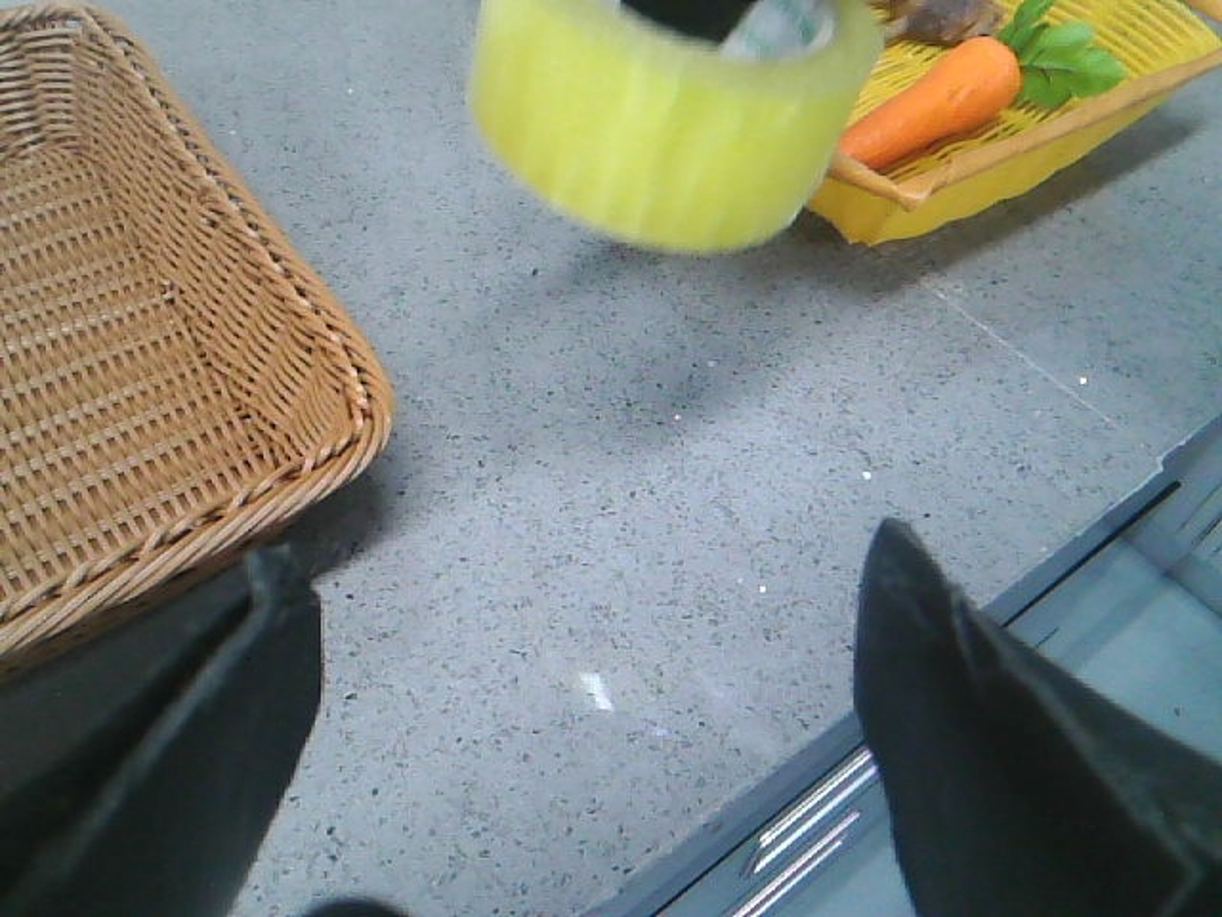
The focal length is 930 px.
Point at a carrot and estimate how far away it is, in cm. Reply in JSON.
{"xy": [965, 90], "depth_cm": 47.5}
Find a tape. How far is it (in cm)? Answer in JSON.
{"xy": [676, 144], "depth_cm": 23.4}
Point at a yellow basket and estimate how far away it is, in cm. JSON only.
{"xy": [1165, 46], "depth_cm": 51.5}
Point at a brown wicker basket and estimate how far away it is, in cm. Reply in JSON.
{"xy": [193, 392], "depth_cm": 37.2}
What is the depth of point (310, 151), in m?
0.506
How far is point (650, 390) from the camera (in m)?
0.403
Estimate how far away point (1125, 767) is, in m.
0.070
